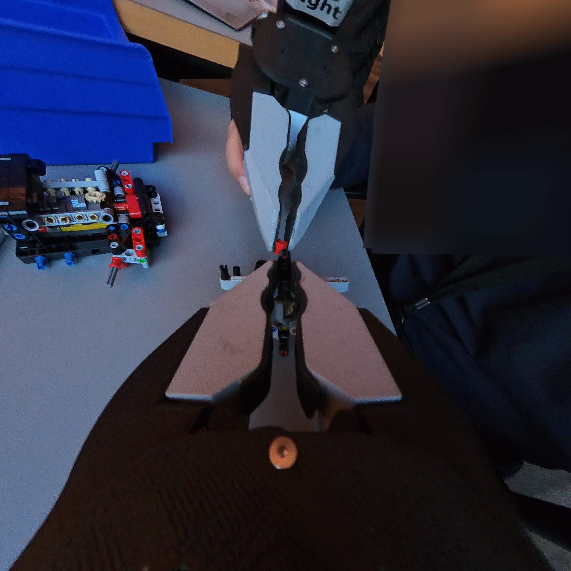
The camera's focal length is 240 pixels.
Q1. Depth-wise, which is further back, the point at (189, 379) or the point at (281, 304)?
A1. The point at (281, 304)

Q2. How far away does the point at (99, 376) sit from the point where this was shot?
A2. 0.152 m

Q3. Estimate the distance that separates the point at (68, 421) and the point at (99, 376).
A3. 0.026 m

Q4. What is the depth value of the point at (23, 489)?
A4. 0.119 m

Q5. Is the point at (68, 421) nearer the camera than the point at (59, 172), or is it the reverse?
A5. The point at (68, 421)

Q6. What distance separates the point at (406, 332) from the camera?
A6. 0.303 m

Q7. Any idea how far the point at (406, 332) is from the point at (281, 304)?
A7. 0.225 m

